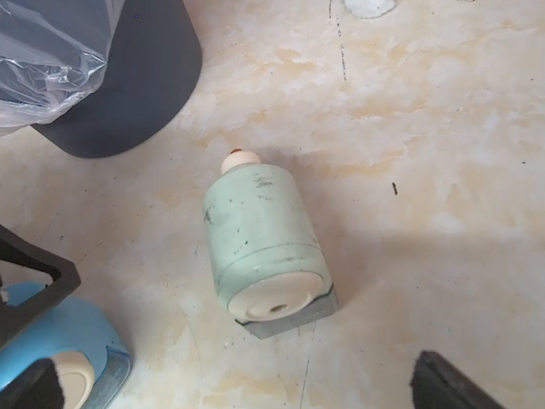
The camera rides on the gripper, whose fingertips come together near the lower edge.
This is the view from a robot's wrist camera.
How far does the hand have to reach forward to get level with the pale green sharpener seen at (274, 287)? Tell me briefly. Still 0.066 m.
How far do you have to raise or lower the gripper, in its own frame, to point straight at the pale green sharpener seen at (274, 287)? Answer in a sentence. Go 0.029 m down.
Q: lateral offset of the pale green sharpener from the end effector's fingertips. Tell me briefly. Best guess: 0.018 m right.
